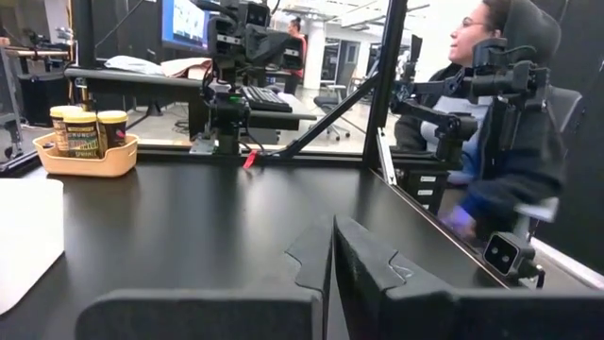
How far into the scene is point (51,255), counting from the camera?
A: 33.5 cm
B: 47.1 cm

A

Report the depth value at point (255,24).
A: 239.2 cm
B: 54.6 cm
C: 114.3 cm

B

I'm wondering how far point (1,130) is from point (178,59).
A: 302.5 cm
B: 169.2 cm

A

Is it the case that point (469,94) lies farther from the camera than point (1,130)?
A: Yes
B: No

B

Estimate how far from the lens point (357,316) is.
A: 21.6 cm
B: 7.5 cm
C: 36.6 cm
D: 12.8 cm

B

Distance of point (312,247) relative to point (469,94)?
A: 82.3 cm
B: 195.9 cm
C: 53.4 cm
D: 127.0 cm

A

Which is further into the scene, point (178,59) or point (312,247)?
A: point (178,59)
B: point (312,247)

A

